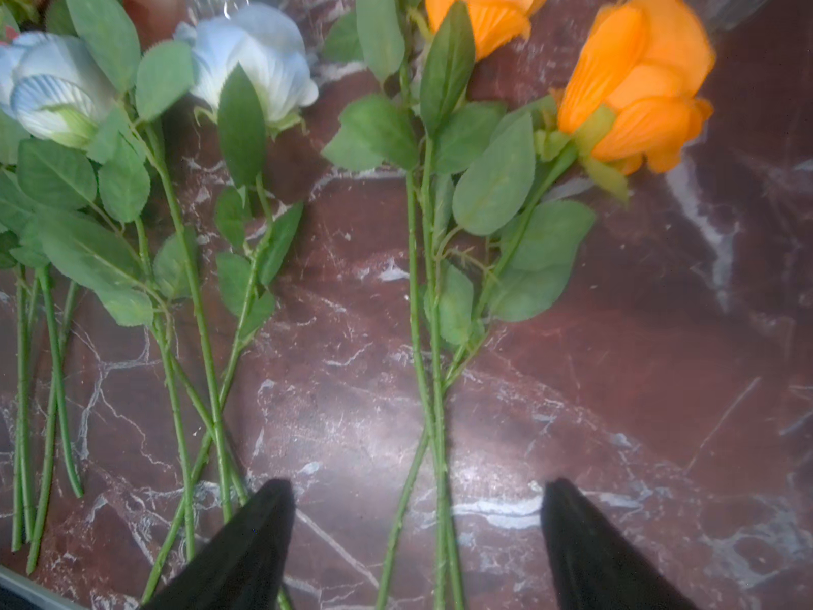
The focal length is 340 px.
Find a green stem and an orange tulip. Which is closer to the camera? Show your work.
Green stem: pixel (42, 500), depth ~ 30.9 cm
Orange tulip: pixel (645, 64), depth ~ 14.7 cm
Compare the depths: 14.7 < 30.9
Closer to the camera: orange tulip
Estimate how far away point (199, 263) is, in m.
0.267
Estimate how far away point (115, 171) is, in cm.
23.6
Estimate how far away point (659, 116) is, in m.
0.152
